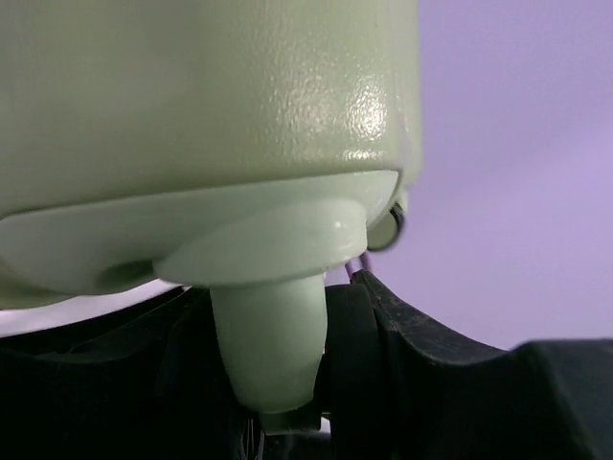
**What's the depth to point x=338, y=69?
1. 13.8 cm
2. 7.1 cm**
2

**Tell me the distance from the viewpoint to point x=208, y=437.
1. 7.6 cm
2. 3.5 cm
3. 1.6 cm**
1

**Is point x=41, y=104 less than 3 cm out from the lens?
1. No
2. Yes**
1

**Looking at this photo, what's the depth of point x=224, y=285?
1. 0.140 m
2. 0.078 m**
2

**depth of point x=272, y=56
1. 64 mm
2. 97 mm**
1

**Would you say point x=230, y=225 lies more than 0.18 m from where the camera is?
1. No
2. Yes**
1

